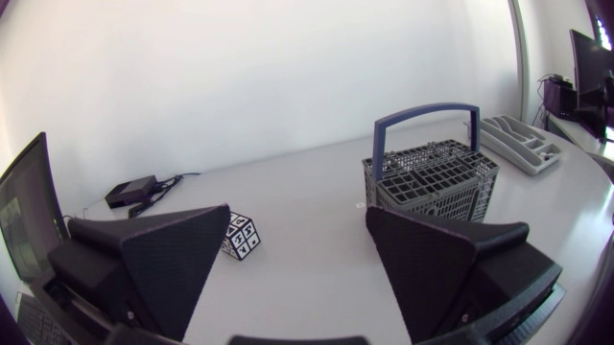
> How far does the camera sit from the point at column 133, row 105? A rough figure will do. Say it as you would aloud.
Sixty-seven centimetres.
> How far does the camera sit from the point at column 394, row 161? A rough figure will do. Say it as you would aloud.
Thirty-four centimetres.
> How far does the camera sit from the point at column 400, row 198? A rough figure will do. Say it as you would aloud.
Twenty-six centimetres.
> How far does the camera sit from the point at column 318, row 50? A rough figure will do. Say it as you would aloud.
Sixty-eight centimetres.
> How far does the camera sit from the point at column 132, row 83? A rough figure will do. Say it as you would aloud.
Sixty-three centimetres.
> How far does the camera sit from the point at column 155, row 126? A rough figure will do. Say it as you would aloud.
Seventy-one centimetres.
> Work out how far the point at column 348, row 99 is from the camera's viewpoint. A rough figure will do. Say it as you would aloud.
Seventy-five centimetres.
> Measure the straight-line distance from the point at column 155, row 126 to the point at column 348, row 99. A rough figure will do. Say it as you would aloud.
Seventy-four centimetres.
